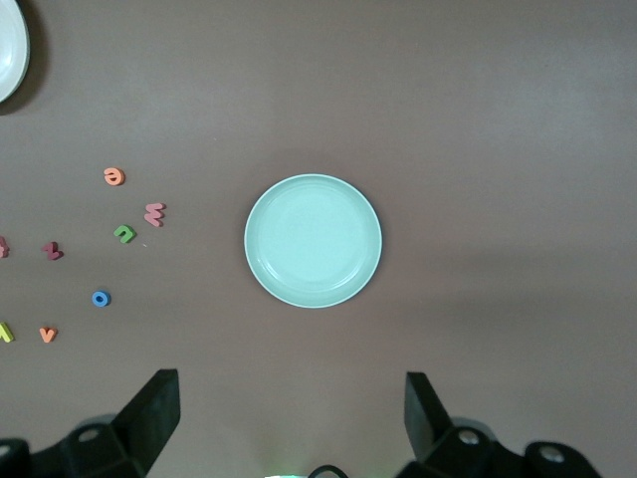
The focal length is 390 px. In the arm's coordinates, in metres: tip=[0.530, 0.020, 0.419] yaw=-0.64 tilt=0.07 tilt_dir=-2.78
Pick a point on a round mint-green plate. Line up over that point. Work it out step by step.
Round mint-green plate: pixel (313, 241)
Going straight down, the gripper lands at: (322, 230)
Gap right in the picture ≈ -0.013 m
Gap up in the picture ≈ -0.016 m
Picture right, in the arm's axes = (cos(yaw), sin(yaw)) = (cos(-0.64), sin(-0.64)) = (0.802, -0.597)
Picture up, in the arm's axes = (-sin(yaw), cos(yaw)) = (0.597, 0.802)
Move = gap right * picture right + gap up * picture up = -0.013 * (0.802, -0.597) + (-0.016) * (0.597, 0.802) = (-0.020, -0.005) m
Goal = tip + move = (0.530, 0.020) + (-0.020, -0.005) = (0.510, 0.015) m
Distance to move = sqrt((-0.020)^2 + (-0.005)^2) = 0.021 m
Lined up before moving (within 0.02 m)? 0.021 >= 0.02, so no
